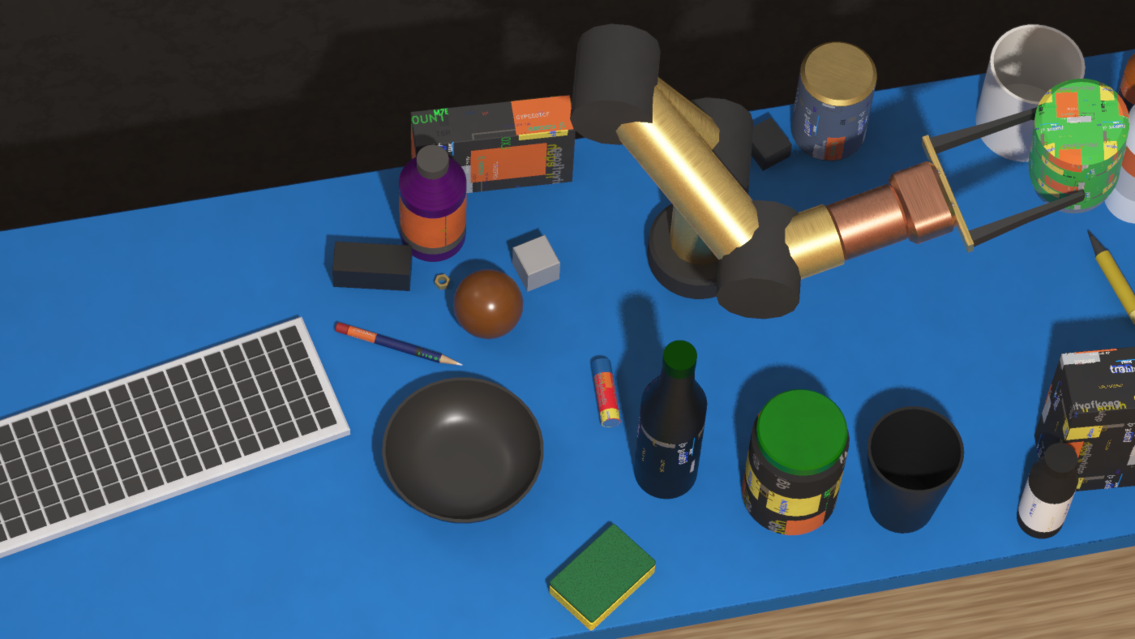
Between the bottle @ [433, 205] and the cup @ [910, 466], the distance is 0.51 metres.
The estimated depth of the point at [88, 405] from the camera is 3.25 metres.
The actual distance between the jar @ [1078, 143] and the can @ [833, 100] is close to 0.33 metres.
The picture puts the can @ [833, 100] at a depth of 3.32 metres.
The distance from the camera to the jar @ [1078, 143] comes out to 3.07 metres.
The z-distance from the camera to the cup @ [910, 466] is 3.24 metres.
